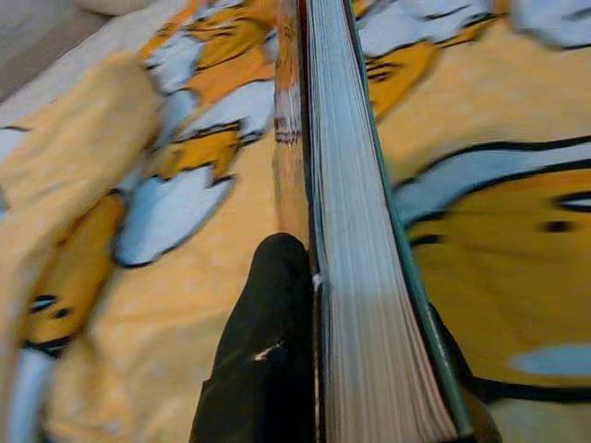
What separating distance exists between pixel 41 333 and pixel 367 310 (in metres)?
0.28

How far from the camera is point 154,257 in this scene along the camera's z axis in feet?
1.02

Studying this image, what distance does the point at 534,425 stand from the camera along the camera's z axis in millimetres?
143

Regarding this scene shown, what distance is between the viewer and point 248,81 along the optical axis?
0.45 meters

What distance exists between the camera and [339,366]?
0.06 m

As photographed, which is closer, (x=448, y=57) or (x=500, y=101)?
(x=500, y=101)

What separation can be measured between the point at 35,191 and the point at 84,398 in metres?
0.20

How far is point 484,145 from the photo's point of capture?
22.9 centimetres

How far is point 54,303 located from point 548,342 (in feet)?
1.01

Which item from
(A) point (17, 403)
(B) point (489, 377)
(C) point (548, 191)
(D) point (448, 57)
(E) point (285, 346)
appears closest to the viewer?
(E) point (285, 346)

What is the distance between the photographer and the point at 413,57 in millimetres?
334

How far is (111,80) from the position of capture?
1.430 feet

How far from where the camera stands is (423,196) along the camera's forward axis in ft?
0.73

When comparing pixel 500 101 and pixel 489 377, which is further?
pixel 500 101

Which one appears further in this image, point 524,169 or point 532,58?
point 532,58

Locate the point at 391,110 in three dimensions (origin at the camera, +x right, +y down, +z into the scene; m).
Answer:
(0.076, -0.085, 0.297)

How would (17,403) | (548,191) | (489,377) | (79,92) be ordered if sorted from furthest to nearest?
1. (79,92)
2. (17,403)
3. (548,191)
4. (489,377)

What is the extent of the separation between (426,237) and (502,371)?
0.07 m

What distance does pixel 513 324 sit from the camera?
164 mm

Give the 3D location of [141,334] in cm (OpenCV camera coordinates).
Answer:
(-10.5, 8.0, 25.2)

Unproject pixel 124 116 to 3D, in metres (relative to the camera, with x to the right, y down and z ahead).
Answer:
(-0.190, -0.110, 0.408)

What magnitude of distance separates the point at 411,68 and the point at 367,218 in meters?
0.29

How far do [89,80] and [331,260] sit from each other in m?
0.47
